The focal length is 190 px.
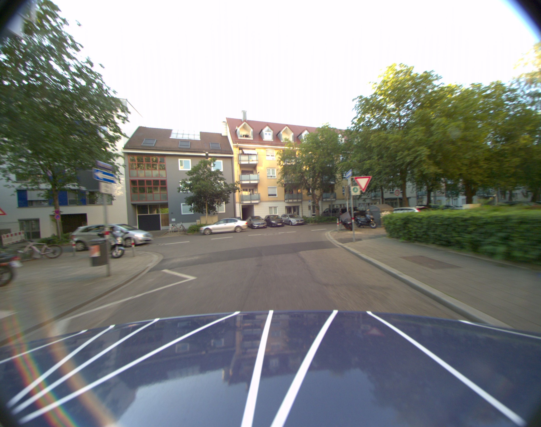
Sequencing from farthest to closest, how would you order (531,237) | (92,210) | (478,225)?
(92,210)
(478,225)
(531,237)

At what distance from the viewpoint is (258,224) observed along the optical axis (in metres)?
21.8

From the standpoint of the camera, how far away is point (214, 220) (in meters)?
23.0

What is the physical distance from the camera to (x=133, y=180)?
23.1 meters

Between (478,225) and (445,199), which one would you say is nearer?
(478,225)

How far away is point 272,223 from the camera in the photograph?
2276cm

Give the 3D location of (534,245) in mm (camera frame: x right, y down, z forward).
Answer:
(5344, 599, 3859)

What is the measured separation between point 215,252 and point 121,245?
4294 mm

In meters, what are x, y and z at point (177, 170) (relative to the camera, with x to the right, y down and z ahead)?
(-12.22, -5.83, 24.61)

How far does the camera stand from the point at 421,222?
674cm

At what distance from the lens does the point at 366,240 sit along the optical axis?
9.67 m

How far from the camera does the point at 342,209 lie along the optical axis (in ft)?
82.3

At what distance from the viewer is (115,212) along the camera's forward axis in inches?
885

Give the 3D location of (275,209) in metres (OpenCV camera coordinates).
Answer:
(0.60, -0.96, 29.27)

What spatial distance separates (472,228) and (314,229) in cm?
1171

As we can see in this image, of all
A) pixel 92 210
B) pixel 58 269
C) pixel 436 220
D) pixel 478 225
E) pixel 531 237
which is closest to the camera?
pixel 531 237

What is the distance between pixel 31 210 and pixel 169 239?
1726 centimetres

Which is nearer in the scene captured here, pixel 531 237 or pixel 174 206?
pixel 531 237

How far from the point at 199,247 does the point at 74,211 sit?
20856mm

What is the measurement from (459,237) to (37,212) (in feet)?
111

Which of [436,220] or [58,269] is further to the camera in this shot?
[58,269]

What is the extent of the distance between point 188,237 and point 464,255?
57.0 ft

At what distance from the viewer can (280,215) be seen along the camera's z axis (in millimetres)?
29286
